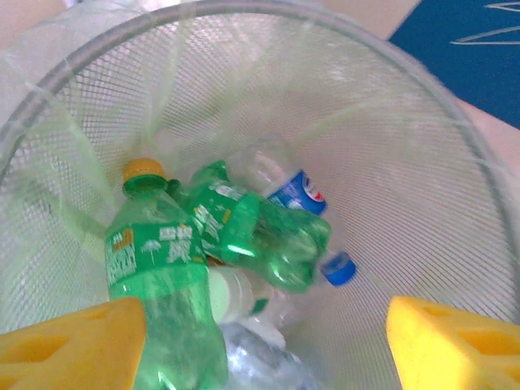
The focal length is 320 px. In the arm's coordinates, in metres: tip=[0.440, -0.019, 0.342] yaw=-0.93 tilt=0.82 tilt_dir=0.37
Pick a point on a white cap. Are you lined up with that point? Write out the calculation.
White cap: pixel (231, 296)
Going straight down, the gripper lands at: (215, 308)
Gap right in the picture ≈ 0.014 m
Gap up in the picture ≈ 0.007 m
Picture right, in the arm's axes = (cos(yaw), sin(yaw)) = (cos(-0.93), sin(-0.93)) = (0.598, -0.802)
Picture up, in the arm's axes = (-sin(yaw), cos(yaw)) = (0.802, 0.598)
Move = gap right · picture right + gap up · picture up = 0.014 · (0.598, -0.802) + 0.007 · (0.802, 0.598) = (0.014, -0.007) m
Target = tip + move = (0.440, -0.019) + (0.014, -0.007) = (0.454, -0.026) m
Length of the move = √(0.014² + (-0.007)²) = 0.016 m
Lined up (within 0.02 m)? 0.016 < 0.02, so yes
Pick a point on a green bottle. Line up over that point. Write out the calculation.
Green bottle: pixel (156, 257)
Going straight down, the gripper lands at: (215, 308)
Gap right in the picture ≈ -0.037 m
Gap up in the picture ≈ 0.028 m
Picture right, in the arm's axes = (cos(yaw), sin(yaw)) = (cos(-0.93), sin(-0.93)) = (0.598, -0.802)
Picture up, in the arm's axes = (-sin(yaw), cos(yaw)) = (0.802, 0.598)
Move = gap right · picture right + gap up · picture up = -0.037 · (0.598, -0.802) + 0.028 · (0.802, 0.598) = (0.000, 0.046) m
Target = tip + move = (0.440, -0.019) + (0.000, 0.046) = (0.440, 0.027) m
Length of the move = √(0.000² + 0.046²) = 0.046 m
Lined up before the move (within 0.02 m)? 0.046 ≥ 0.02, so no
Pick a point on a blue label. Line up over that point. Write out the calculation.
Blue label: pixel (298, 194)
Going straight down, the gripper lands at: (215, 308)
Gap right in the picture ≈ 0.071 m
Gap up in the picture ≈ 0.090 m
Picture right, in the arm's axes = (cos(yaw), sin(yaw)) = (cos(-0.93), sin(-0.93)) = (0.598, -0.802)
Picture up, in the arm's axes = (-sin(yaw), cos(yaw)) = (0.802, 0.598)
Move = gap right · picture right + gap up · picture up = 0.071 · (0.598, -0.802) + 0.090 · (0.802, 0.598) = (0.115, -0.003) m
Target = tip + move = (0.440, -0.019) + (0.115, -0.003) = (0.555, -0.022) m
Length of the move = √(0.115² + (-0.003)²) = 0.115 m
Lined up before the move (within 0.02 m)? 0.115 ≥ 0.02, so no
